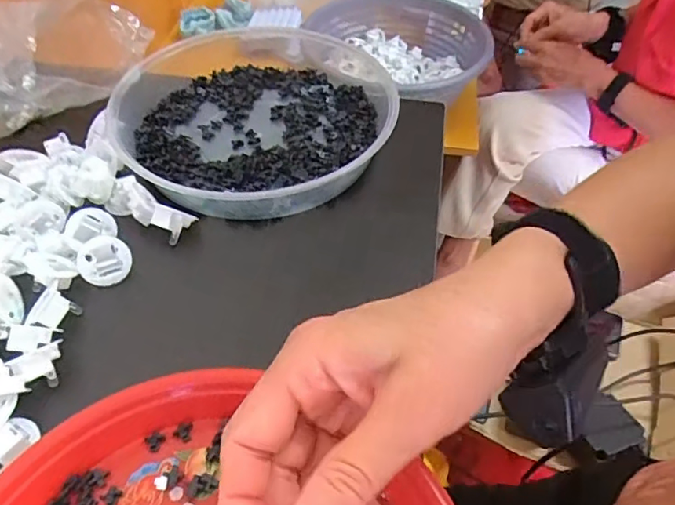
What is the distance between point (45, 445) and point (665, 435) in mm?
710

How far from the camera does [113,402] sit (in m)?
0.290

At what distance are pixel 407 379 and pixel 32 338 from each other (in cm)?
25.0

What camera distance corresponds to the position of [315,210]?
419mm

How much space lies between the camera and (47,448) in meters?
0.279

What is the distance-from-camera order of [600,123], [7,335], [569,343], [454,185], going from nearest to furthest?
[569,343] → [7,335] → [600,123] → [454,185]

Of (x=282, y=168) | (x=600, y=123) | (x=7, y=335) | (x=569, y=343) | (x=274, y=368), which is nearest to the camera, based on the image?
(x=274, y=368)

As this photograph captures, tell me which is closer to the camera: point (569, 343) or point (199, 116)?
point (569, 343)

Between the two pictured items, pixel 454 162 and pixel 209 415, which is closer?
pixel 209 415

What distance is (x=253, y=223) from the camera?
417 millimetres

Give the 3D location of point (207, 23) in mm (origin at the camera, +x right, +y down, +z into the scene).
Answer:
(-246, -436, 1044)

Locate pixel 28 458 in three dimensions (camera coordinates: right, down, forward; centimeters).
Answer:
(-15.5, 10.3, 27.5)

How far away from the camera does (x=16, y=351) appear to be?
1.054 feet

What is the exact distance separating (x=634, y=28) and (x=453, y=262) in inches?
21.45

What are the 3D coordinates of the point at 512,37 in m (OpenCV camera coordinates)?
(0.756, -0.933, 2.382)

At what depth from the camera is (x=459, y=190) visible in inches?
40.33

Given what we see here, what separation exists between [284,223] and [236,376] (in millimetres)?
149

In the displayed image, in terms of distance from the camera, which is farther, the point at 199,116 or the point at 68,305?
the point at 199,116

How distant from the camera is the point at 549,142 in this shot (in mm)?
981

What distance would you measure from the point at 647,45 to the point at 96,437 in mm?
960

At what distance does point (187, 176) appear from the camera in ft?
1.426

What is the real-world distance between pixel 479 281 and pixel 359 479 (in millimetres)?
84

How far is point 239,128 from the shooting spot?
1.573 ft
